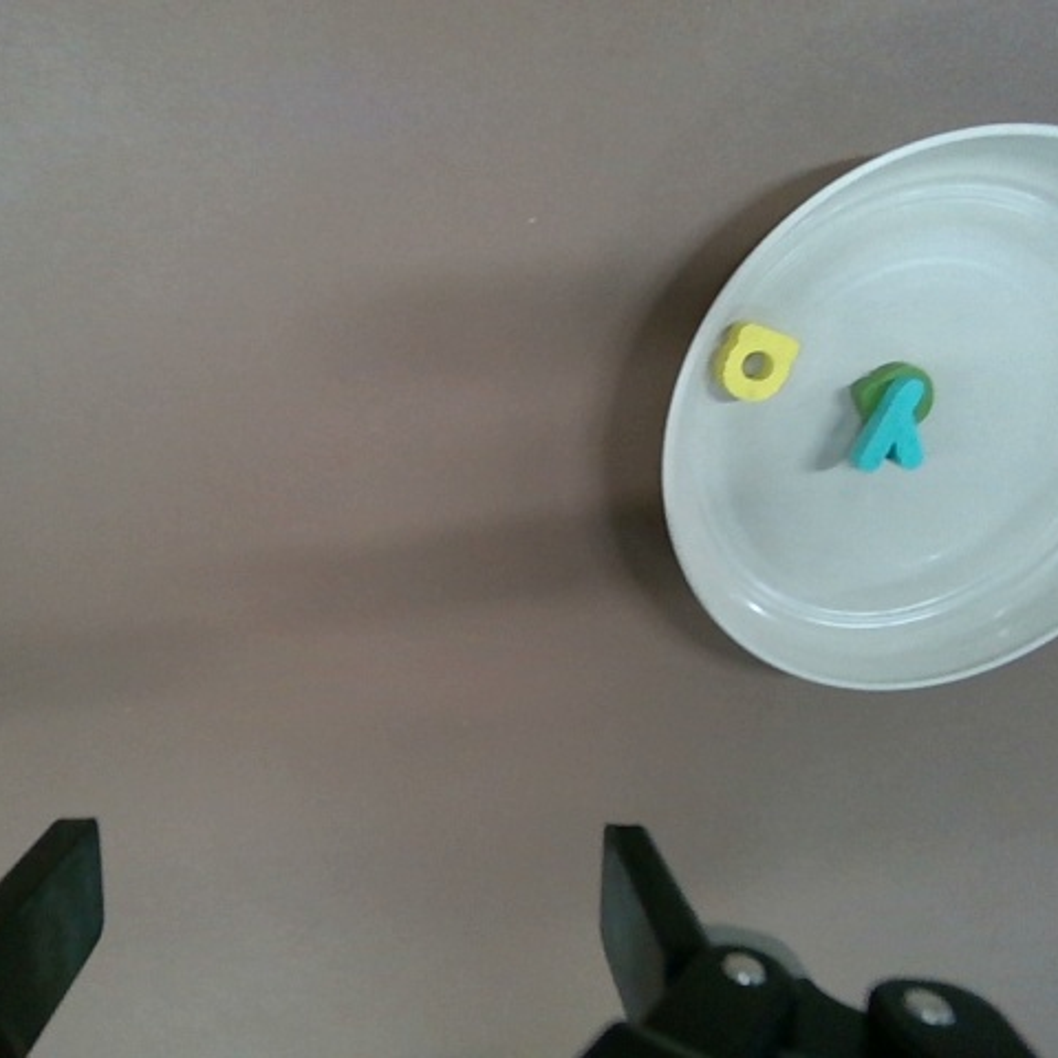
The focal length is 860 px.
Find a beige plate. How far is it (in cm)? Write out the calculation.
Position in the image: (940, 574)
Edges: (888, 155), (888, 691)
Size in pixels = 691 - 155 = 536 px
True size ≈ 19.3 cm
Depth = focal length × true size / size in pixels = 860 × 19.3 / 536 = 31.0 cm
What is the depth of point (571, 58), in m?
0.267
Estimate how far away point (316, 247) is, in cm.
28.4
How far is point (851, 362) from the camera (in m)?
0.301
